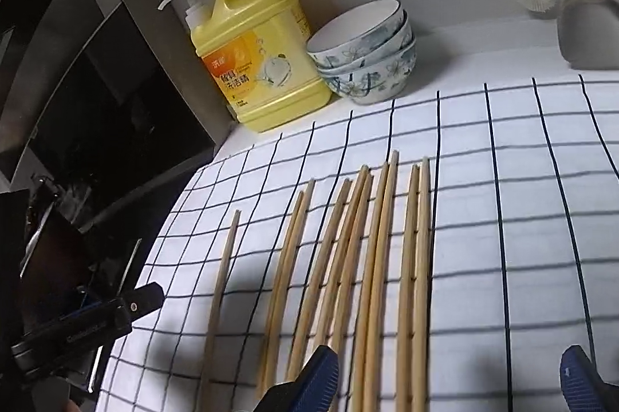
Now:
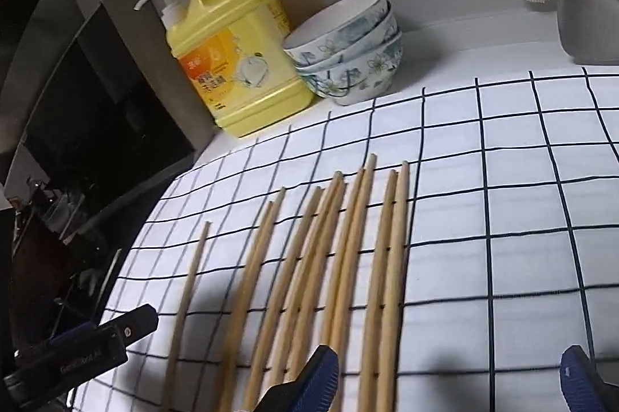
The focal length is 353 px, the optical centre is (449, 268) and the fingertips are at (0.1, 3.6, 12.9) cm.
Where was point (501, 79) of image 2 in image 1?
[507, 85]
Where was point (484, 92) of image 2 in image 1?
[493, 97]
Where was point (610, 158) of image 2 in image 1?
[602, 156]
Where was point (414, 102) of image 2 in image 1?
[430, 104]
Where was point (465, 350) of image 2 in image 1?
[486, 314]
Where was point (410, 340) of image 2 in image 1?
[439, 306]
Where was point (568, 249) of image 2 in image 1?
[567, 231]
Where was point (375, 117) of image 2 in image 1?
[395, 117]
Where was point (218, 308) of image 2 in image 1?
[256, 287]
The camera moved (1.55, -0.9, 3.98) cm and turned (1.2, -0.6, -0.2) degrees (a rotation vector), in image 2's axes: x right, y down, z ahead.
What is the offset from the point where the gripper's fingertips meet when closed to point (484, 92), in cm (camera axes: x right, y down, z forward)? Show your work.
Match in image 1: (493, 97)
Lens distortion: too large to triangulate
Depth by eye: about 26.8 cm
Right of the camera: about 2.9 cm
Down from the camera: about -14.7 cm
From the fingertips = (right, down, depth) - fingertips = (2.9, -14.7, 26.8) - (0.1, 3.6, 12.9) = (2.8, -18.3, 13.9) cm
Between the fingers? no
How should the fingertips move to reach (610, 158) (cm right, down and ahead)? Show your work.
Match in image 1: (602, 156)
Lens distortion: too large to triangulate
Depth by eye: about 21.6 cm
Right of the camera: about 11.1 cm
Down from the camera: about -7.6 cm
From the fingertips = (right, down, depth) - fingertips = (11.1, -7.6, 21.6) - (0.1, 3.6, 12.9) = (11.0, -11.2, 8.7) cm
Between the fingers? no
